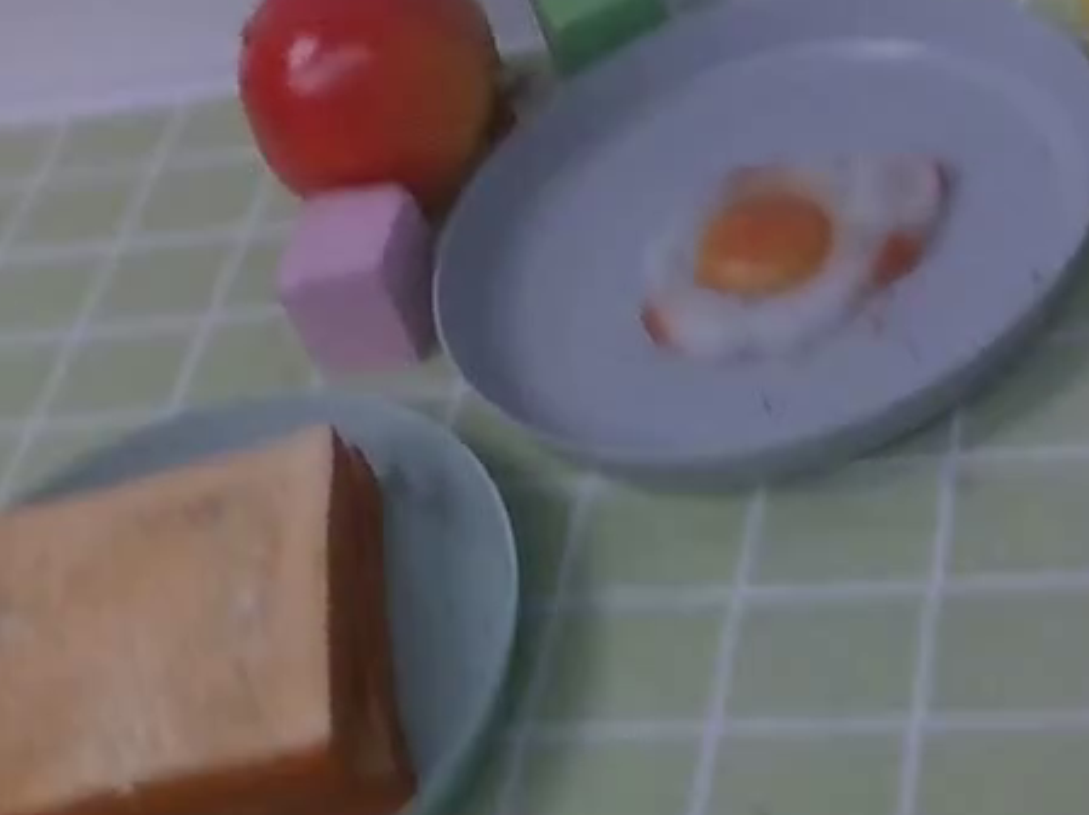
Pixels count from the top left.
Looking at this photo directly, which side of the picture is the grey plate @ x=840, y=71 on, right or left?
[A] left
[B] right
[B] right
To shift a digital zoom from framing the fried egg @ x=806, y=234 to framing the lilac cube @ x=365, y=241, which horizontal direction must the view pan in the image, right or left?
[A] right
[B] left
[B] left
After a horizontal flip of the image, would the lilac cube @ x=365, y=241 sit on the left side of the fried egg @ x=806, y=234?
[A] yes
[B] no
[B] no
